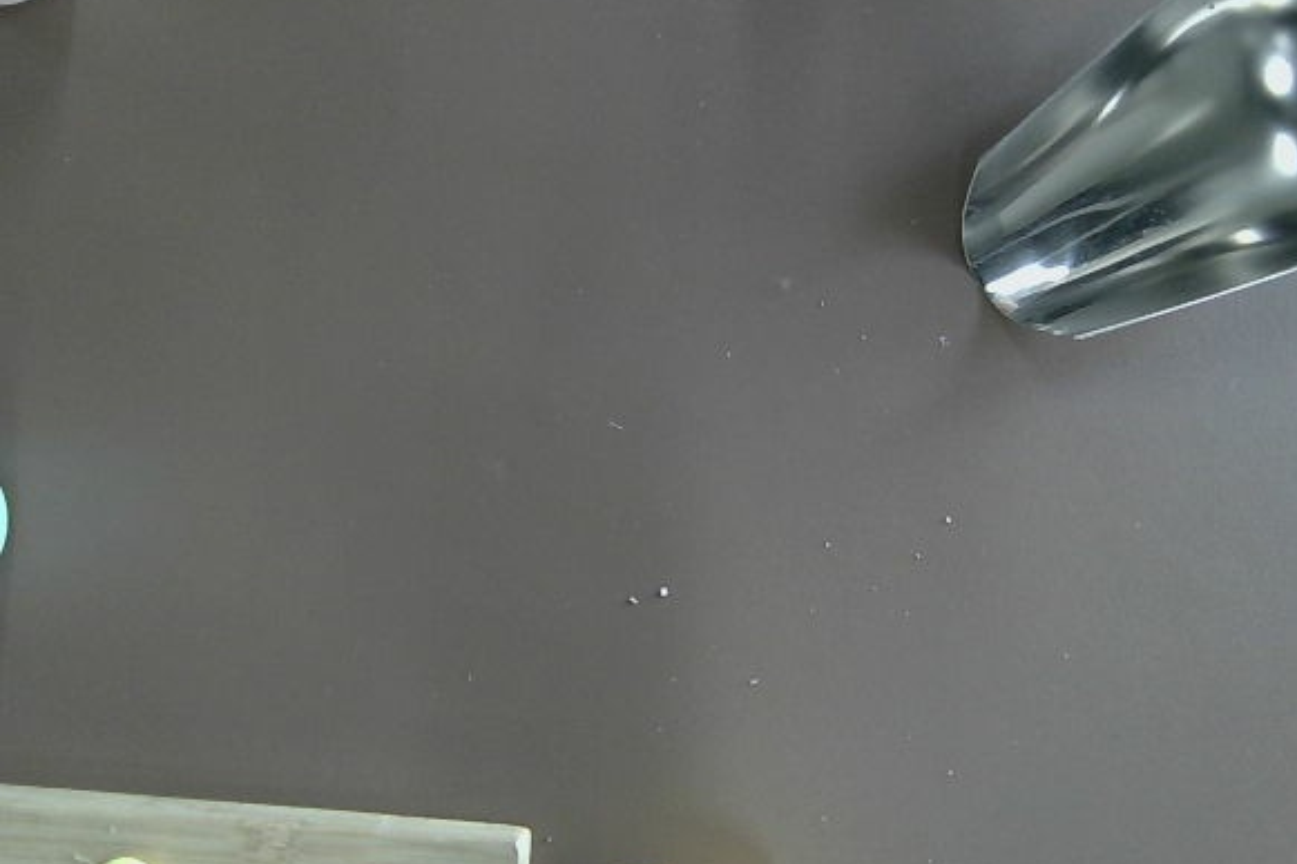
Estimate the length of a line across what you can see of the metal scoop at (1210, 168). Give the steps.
Physical size: about 9.4 cm
Opposite edges: (1154, 8), (1251, 284)
Apparent size = sqrt((1251 - 1154)^2 + (284 - 8)^2) = 293 px
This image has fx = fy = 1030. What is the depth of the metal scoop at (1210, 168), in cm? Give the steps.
Depth = focal length * physical size / apparent size = 1030 * 9.4 / 293 = 33.0 cm
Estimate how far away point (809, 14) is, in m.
0.372
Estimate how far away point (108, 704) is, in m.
0.369
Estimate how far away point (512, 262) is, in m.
0.372
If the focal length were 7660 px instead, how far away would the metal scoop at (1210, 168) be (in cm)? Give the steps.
Depth = focal length * physical size / apparent size = 7660 * 9.4 / 293 = 245.7 cm
